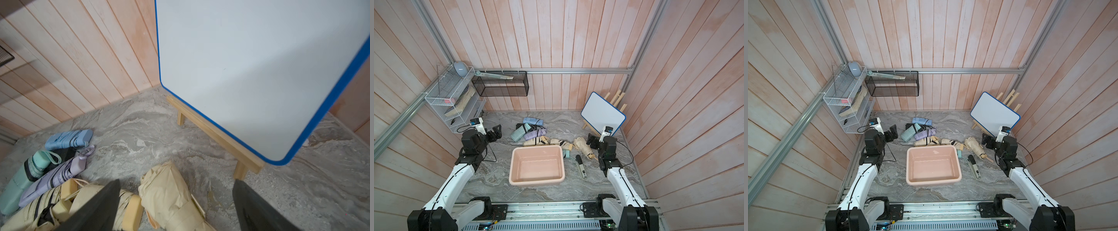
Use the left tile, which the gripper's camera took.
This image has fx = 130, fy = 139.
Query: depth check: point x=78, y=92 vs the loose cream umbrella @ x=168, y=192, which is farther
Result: The farther one is point x=78, y=92.
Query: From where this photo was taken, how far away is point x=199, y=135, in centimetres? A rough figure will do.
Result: Around 33 cm.
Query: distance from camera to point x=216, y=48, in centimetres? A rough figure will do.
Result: 18 cm, roughly.
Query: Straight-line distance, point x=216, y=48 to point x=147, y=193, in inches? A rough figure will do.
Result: Approximately 10 in.
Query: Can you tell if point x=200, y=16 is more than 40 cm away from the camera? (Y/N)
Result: N
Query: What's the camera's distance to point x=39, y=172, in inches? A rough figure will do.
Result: 15 in.
